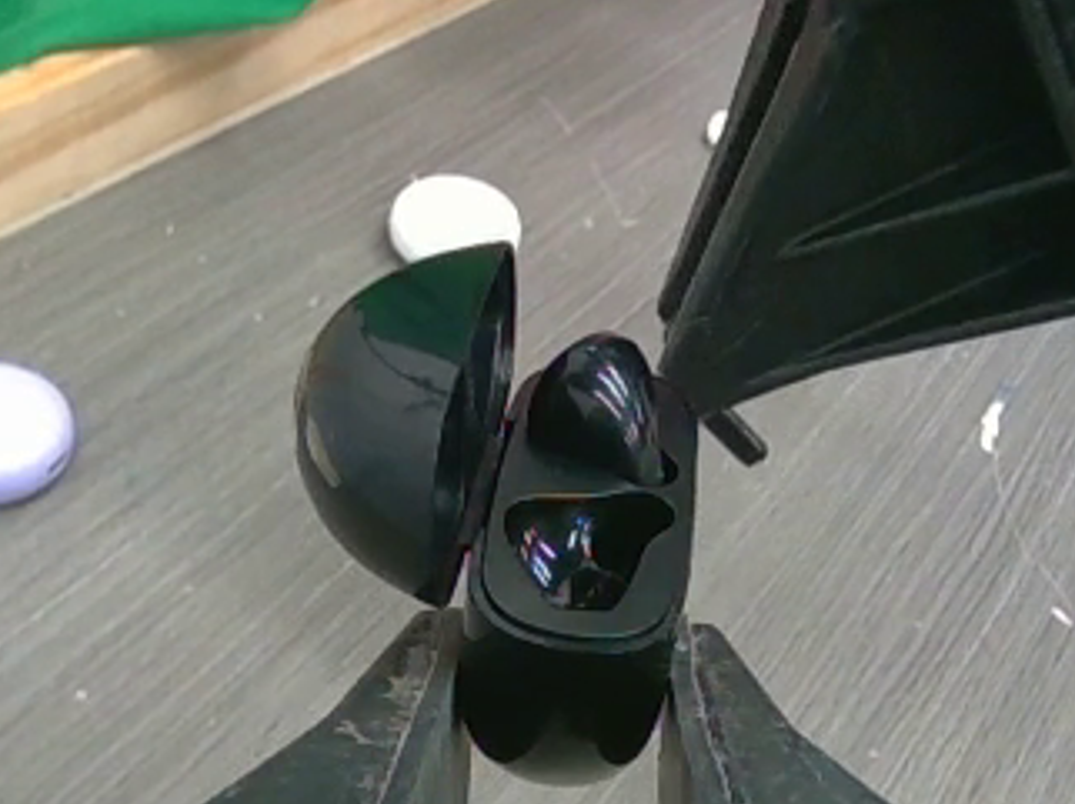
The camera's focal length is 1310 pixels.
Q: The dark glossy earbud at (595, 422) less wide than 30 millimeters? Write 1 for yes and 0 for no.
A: 1
